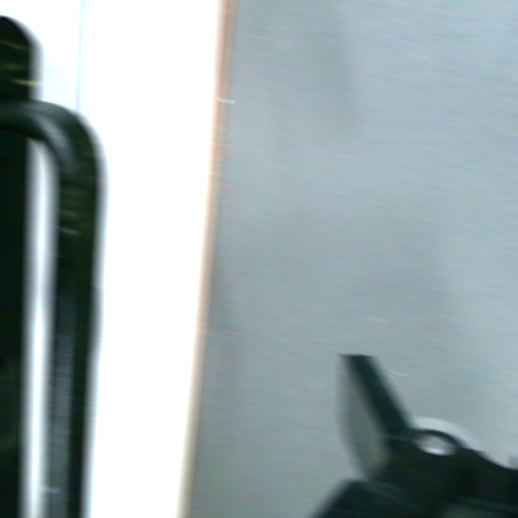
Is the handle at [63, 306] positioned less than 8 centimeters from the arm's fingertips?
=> Yes
